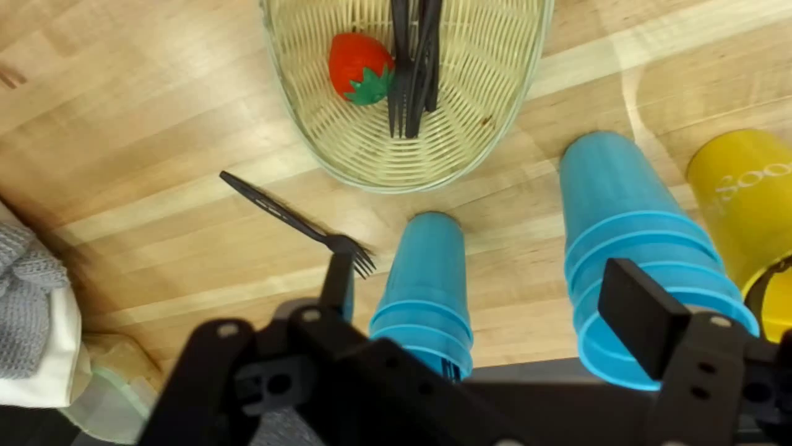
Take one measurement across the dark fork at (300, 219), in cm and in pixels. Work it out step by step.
Real size ≈ 14.5 cm
Opposite edges: (249, 184), (374, 270)
Size in pixels = √((374 - 249)² + (270 - 184)²) = 152 px
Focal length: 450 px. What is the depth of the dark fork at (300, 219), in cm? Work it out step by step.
Depth = focal length · real size / size in pixels = 450 · 14.5 / 152 = 42.9 cm
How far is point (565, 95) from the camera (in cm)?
32.0
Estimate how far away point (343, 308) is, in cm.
12.4
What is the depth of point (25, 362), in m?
0.501
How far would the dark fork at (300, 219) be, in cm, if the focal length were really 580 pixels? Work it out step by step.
Depth = focal length · real size / size in pixels = 580 · 14.5 / 152 = 55.3 cm
